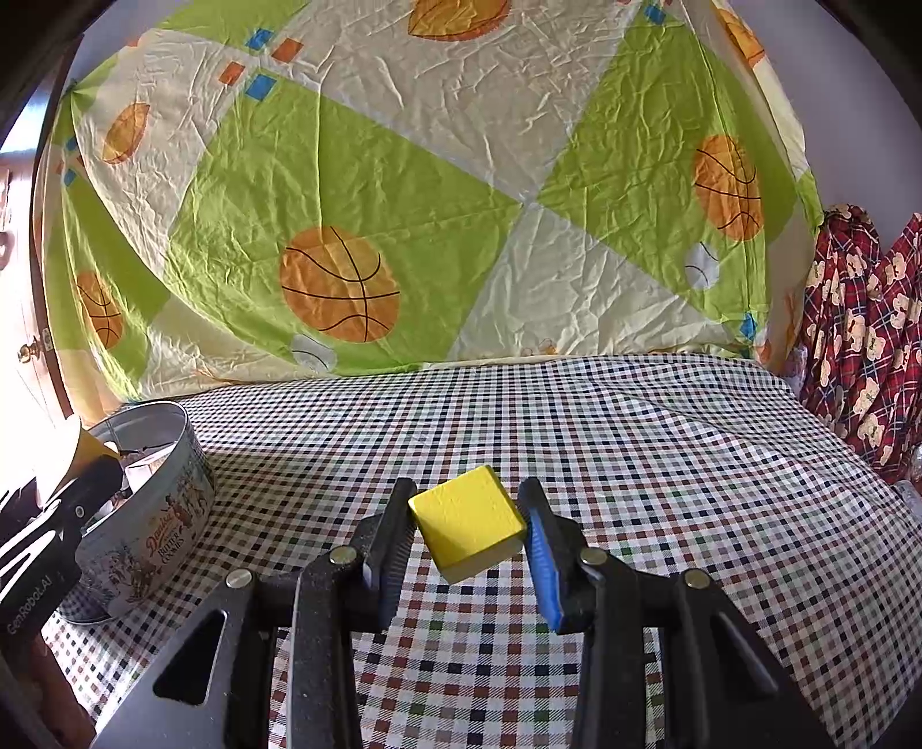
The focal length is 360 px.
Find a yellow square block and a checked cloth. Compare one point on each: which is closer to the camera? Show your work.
Yellow square block: pixel (468, 521), depth ~ 9.8 cm
Checked cloth: pixel (680, 461), depth ~ 25.5 cm
Comparison: 9.8 < 25.5
Closer: yellow square block
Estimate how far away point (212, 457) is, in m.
0.31
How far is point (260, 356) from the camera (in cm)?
46.2
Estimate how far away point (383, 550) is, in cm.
7.8
